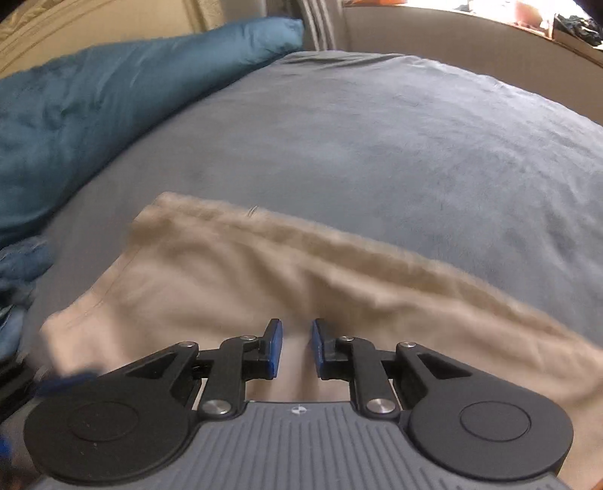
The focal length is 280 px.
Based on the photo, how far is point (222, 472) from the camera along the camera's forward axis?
0.128 ft

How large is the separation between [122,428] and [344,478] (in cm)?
4.8

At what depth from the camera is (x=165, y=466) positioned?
3.8 cm

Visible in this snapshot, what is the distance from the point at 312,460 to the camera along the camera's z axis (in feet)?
0.145

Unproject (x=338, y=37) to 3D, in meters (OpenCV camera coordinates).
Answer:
(0.205, -1.123, 1.093)

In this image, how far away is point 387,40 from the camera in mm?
969

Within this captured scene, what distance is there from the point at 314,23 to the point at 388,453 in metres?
1.482

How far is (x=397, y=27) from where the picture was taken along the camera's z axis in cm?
89.1

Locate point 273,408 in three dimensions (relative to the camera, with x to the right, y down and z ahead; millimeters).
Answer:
(-6, 35, 60)

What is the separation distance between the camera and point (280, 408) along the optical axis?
0.059 metres

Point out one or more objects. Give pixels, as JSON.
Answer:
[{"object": "teal duvet", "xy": [113, 94]}, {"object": "beige garment", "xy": [226, 287]}]

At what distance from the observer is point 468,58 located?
2.610ft

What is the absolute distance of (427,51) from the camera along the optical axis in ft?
2.933

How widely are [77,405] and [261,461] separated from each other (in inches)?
1.85

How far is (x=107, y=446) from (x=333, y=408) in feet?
0.172
